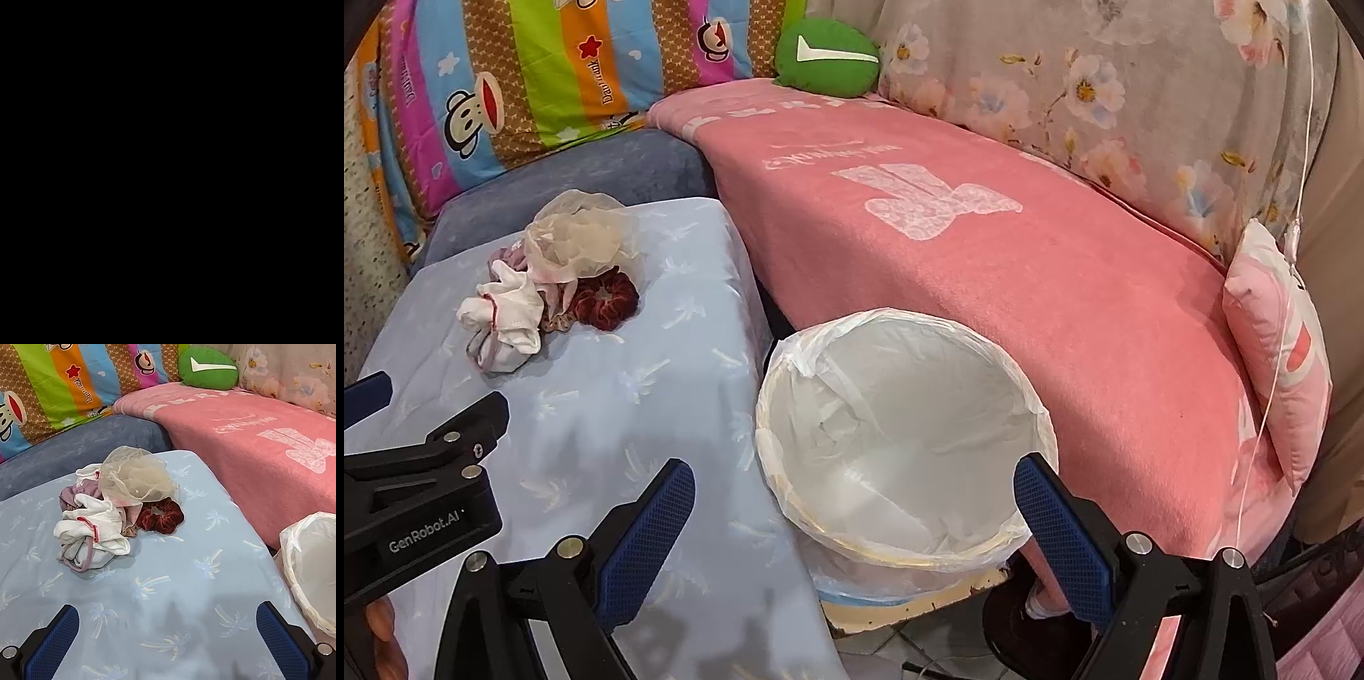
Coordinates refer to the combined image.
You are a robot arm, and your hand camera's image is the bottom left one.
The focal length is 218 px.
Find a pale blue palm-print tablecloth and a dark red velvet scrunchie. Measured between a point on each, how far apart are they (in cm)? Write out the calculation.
Pale blue palm-print tablecloth: pixel (128, 580), depth ≈ 30.3 cm
Dark red velvet scrunchie: pixel (162, 516), depth ≈ 35.5 cm
Offset across the image ≈ 10.7 cm
Depth offset = 35.5 − 30.3 = 5.2 cm
Straight-line distance = √(offset across the image² + depth offset²) = √(10.7² + 5.2²) = 11.9 cm
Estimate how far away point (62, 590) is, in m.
0.30
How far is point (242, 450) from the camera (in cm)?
48.8
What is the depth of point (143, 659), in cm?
22.7
